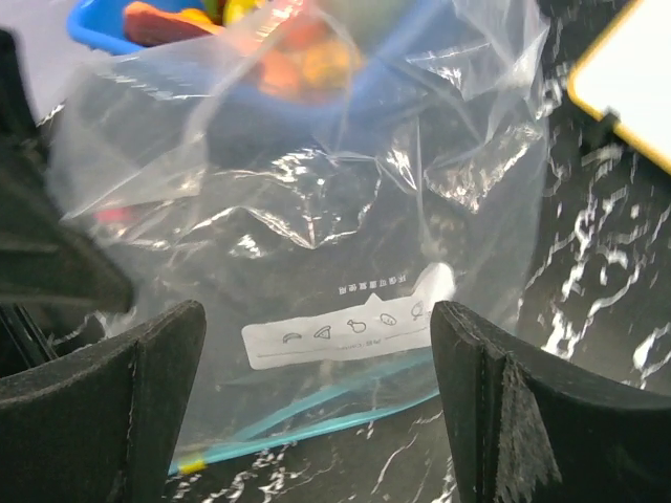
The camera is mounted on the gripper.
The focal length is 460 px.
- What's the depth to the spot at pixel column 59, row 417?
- Approximately 67 mm
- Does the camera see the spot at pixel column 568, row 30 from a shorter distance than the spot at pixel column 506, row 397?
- No
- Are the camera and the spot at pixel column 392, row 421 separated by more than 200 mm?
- Yes
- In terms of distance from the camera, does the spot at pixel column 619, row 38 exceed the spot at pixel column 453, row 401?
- Yes
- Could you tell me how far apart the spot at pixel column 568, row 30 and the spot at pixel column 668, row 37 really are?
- Approximately 137 mm
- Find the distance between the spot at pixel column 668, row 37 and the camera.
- Approximately 370 mm
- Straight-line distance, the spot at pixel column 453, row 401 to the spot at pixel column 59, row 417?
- Approximately 90 mm
